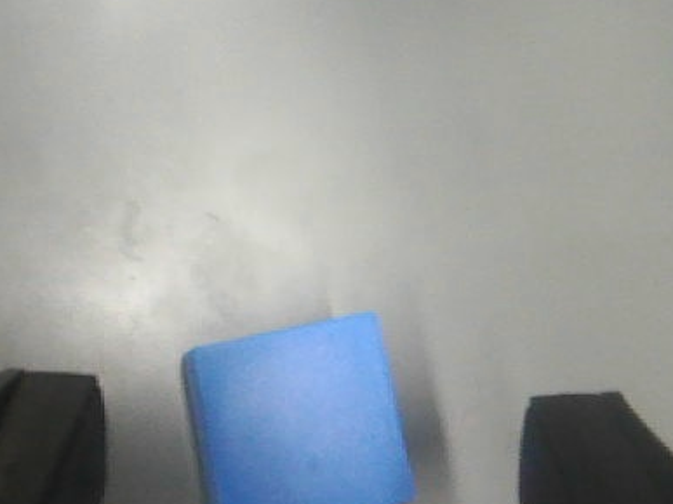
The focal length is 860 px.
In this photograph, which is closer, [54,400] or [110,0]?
[54,400]

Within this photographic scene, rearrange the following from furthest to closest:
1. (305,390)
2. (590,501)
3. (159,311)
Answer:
1. (159,311)
2. (305,390)
3. (590,501)

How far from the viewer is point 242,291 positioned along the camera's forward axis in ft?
0.636

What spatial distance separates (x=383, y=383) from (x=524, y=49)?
0.323ft

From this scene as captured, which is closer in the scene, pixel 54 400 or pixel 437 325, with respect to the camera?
pixel 54 400

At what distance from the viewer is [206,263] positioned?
7.64 inches

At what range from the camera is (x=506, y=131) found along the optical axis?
20.8cm

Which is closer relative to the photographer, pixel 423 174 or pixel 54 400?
pixel 54 400

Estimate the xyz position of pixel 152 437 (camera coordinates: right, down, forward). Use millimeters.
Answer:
(-40, 40, 187)

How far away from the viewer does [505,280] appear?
202 mm

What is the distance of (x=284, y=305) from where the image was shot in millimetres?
194

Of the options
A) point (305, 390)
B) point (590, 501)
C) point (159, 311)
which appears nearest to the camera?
point (590, 501)

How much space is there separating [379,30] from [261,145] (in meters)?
0.041

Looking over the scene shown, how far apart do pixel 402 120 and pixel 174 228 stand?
0.195 feet

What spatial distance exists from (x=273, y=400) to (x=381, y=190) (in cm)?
6.7

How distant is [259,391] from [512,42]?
11.1 centimetres

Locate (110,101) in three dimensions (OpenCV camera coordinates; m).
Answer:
(-0.052, -0.034, 0.195)

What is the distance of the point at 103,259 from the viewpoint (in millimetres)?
190

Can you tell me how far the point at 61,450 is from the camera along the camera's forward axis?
9.6 centimetres

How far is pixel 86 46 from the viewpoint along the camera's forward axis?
0.643ft

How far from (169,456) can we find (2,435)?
0.299ft

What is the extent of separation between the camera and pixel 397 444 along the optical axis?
0.157 meters

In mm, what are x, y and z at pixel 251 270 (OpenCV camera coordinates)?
(-19, 4, 195)
